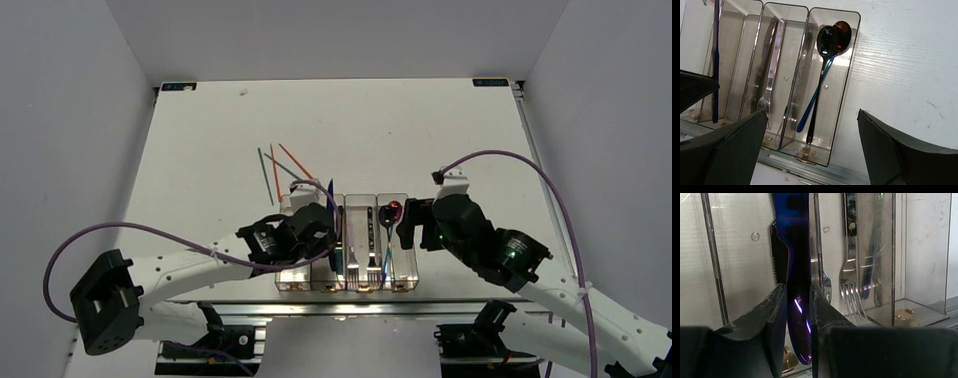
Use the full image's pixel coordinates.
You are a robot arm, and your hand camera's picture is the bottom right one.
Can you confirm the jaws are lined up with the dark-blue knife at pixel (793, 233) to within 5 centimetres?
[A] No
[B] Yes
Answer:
B
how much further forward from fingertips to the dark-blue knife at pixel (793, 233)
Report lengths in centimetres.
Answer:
1.4 centimetres
